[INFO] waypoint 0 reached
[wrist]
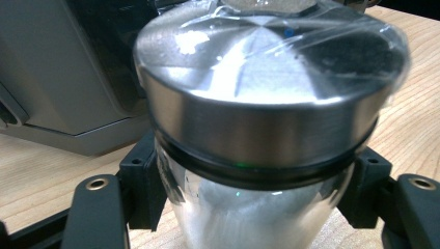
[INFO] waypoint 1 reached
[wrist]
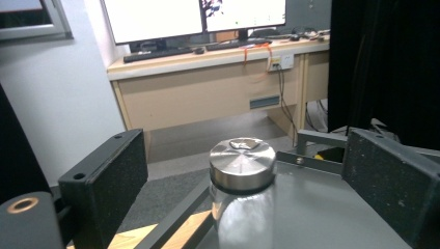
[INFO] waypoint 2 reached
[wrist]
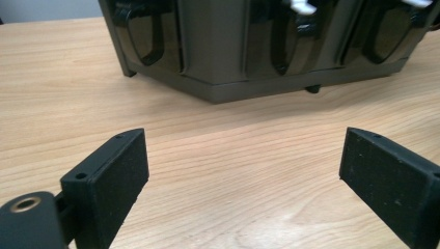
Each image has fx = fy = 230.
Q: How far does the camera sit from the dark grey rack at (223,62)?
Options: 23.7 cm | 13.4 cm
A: 23.7 cm
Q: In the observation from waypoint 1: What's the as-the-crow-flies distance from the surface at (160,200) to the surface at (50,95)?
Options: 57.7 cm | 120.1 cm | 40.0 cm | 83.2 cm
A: 83.2 cm
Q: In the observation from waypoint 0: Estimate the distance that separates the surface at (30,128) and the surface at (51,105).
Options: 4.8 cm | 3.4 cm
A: 4.8 cm
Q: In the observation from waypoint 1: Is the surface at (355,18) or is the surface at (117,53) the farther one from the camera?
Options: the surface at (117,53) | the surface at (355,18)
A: the surface at (117,53)
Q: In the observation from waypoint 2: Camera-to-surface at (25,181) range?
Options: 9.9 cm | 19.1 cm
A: 19.1 cm
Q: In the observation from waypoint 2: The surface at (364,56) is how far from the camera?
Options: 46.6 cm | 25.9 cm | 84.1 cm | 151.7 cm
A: 25.9 cm
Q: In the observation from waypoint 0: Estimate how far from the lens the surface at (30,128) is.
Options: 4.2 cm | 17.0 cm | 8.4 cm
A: 17.0 cm
